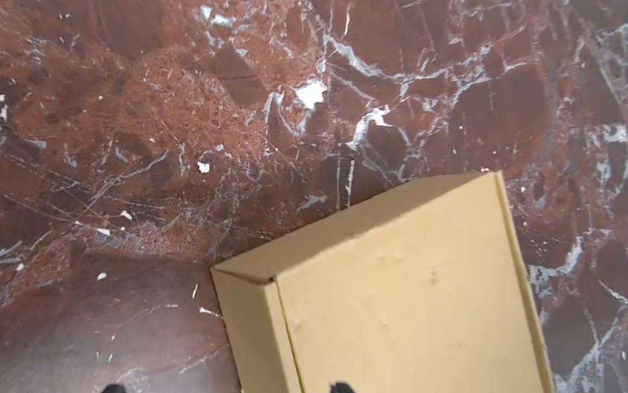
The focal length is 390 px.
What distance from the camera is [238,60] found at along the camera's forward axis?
19.6 centimetres

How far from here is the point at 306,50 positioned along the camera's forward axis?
0.223 meters

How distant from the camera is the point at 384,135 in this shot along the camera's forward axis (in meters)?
0.257

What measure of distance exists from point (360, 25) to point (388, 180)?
9.1cm

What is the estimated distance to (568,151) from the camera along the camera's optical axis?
0.397 metres

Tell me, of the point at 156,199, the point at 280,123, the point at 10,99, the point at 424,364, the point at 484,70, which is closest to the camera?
the point at 10,99

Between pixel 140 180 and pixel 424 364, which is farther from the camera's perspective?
pixel 424 364

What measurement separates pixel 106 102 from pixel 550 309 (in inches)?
14.19

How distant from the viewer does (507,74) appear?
0.348 metres

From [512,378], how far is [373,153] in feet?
0.422

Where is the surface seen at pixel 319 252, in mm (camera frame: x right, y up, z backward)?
(0, -20, -158)

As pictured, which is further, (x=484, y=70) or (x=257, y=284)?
(x=484, y=70)

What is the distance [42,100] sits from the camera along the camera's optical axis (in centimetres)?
13.7

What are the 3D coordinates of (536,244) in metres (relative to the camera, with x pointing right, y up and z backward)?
(0.168, -0.034, -0.356)

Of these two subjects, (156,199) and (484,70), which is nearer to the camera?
(156,199)

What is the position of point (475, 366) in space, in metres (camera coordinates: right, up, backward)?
(0.072, -0.075, -0.208)

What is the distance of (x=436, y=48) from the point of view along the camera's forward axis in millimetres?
295

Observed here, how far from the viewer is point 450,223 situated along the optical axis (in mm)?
204

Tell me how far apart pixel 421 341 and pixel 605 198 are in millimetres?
333

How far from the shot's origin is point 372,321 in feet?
0.557

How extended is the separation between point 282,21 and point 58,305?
0.172m

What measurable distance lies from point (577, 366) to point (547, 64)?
0.237 meters

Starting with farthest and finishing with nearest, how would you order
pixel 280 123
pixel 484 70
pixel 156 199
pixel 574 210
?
pixel 574 210
pixel 484 70
pixel 280 123
pixel 156 199
